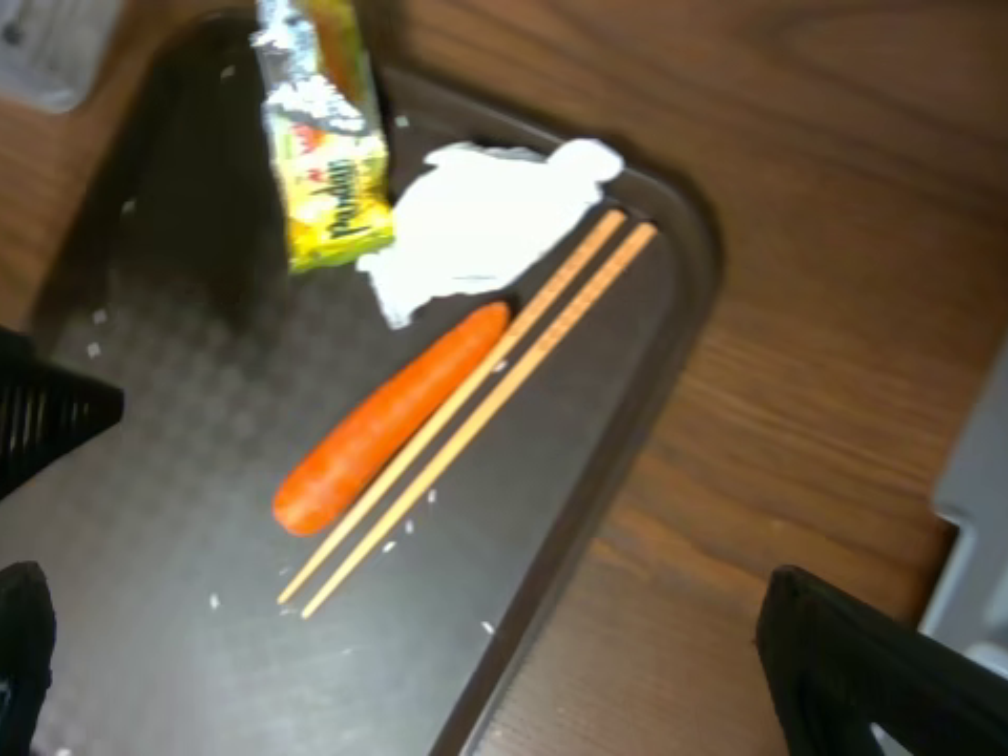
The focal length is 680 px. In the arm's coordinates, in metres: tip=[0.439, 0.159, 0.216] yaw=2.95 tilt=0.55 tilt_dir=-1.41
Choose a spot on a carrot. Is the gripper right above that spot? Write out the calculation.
Carrot: pixel (330, 475)
Where the gripper would land: (518, 495)
Offset right in the picture: about -0.081 m
Offset up in the picture: about 0.009 m
Picture right, in the arm's axes = (cos(yaw), sin(yaw)) = (cos(2.95), sin(2.95)) = (-0.982, 0.190)
Picture up, in the arm's axes = (-sin(yaw), cos(yaw)) = (-0.190, -0.982)
Move = offset right * picture right + offset up * picture up = -0.081 * (-0.982, 0.190) + 0.009 * (-0.190, -0.982) = (0.078, -0.024) m
Target = tip + move = (0.439, 0.159) + (0.078, -0.024) = (0.517, 0.135) m
Distance to move = sqrt(0.078^2 + (-0.024)^2) = 0.082 m
Lined up (within 0.02 m)? 0.082 >= 0.02, so no
